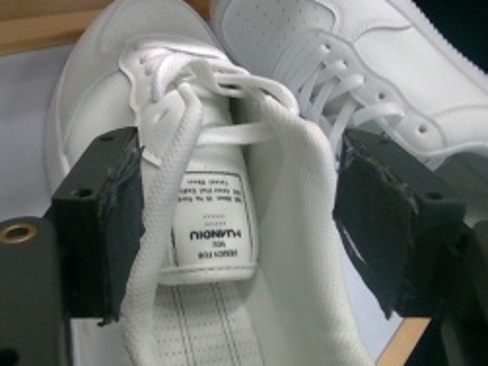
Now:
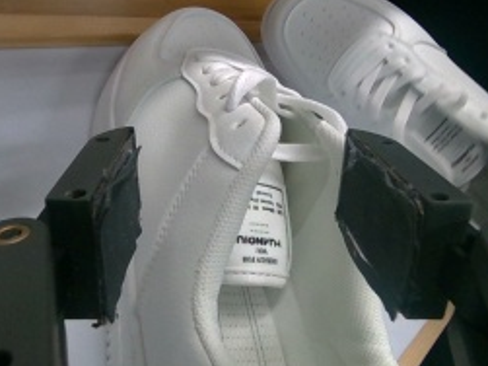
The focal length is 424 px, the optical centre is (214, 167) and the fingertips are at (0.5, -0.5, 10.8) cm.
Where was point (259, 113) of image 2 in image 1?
[182, 101]
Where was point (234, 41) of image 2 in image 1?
[183, 22]
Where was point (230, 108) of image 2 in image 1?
[155, 98]
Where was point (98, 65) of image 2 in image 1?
[49, 67]
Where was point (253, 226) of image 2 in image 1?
[208, 219]
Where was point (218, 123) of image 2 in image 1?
[143, 117]
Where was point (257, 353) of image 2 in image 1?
[229, 350]
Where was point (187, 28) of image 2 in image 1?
[130, 15]
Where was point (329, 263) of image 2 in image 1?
[292, 249]
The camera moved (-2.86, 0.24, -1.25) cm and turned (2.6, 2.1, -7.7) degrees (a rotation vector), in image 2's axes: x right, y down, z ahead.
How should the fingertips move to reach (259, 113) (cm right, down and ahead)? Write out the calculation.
In image 1: (182, 101)
Lens distortion: small
Corrected for the turn = (182, 101) rotated by (-2.6, -2.1, 7.7) degrees = (174, 116)
Shift in x = 174 − 259 = -85 px
Pixels from centre = 174 − 214 = -40 px
Depth = (focal length × move right − pixels from centre × move ahead) / shift = (424 × (-2.86) − (-40) × (-1.25)) / (-85) = (-1212.64 − 50) / (-85) = -1262.64 / (-85) = 14.9 cm
Right of the camera = (x − centre x) × depth / focal length = (259 − 214) × 14.9 / 424 = 1.6 cm
Down from the camera = (y − centre y) × depth / focal length = (113 − 167) × 14.9 / 424 = -1.9 cm
Offset = (right, down, depth) − fingertips = (1.6, -1.9, 14.9) − (0.5, -0.5, 10.8) = (1.1, -1.4, 4.1) cm
Would the fingertips close on that exact spot? no
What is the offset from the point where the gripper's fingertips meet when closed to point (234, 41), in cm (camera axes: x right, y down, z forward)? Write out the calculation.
In image 1: (183, 22)
Lens distortion: small
Corrected for the turn = (183, 22) rotated by (-2.6, -2.1, 7.7) degrees = (186, 39)
Shift in x = 186 − 234 = -48 px
Pixels from centre = 186 − 214 = -28 px
Depth = (focal length × move right − pixels from centre × move ahead) / shift = (424 × (-2.86) − (-28) × (-1.25)) / (-48) = (-1212.64 − 35) / (-48) = -1247.64 / (-48) = 26.0 cm
Right of the camera = (x − centre x) × depth / focal length = (234 − 214) × 26.0 / 424 = 1.2 cm
Down from the camera = (y − centre y) × depth / focal length = (41 − 167) × 26.0 / 424 = -7.7 cm
Offset = (right, down, depth) − fingertips = (1.2, -7.7, 26.0) − (0.5, -0.5, 10.8) = (0.7, -7.2, 15.2) cm
Would the fingertips close on that exact spot? no
